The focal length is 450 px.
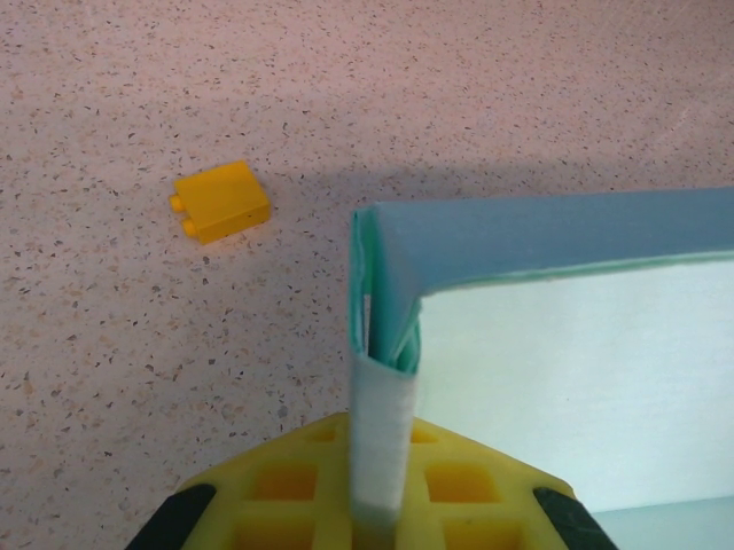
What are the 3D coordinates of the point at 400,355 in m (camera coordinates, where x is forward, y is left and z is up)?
(0.062, -0.005, -0.011)

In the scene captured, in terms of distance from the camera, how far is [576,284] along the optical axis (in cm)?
9.0

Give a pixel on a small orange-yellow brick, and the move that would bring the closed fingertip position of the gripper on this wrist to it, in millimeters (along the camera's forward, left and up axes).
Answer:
(221, 201), offset (128, 73, 71)

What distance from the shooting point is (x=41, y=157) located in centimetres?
23.1

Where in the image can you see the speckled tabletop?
(138, 368)

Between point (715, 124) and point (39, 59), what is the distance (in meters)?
0.50

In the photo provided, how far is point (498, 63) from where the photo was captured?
0.35 meters

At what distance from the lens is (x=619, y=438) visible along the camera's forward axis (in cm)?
11.6

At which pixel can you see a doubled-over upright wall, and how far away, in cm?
[382, 430], 5.2 cm

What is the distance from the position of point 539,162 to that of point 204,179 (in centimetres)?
21.7

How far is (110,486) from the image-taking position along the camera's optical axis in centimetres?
17.0

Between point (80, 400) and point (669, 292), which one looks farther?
point (80, 400)

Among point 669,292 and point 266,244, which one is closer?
point 669,292

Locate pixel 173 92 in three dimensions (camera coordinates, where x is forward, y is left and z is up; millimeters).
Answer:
(269, 117, 111)

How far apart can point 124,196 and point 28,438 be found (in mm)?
119

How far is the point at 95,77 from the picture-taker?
26.3 centimetres

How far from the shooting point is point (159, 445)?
7.08 inches

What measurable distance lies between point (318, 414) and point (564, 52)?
1.186 feet

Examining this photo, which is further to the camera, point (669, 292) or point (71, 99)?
point (71, 99)

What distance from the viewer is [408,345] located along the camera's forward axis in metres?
0.06
